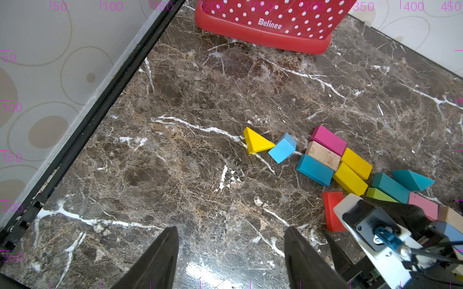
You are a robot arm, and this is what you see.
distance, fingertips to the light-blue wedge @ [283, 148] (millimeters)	216
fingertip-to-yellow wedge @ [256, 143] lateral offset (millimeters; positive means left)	-46
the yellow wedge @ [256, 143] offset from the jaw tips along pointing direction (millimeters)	179
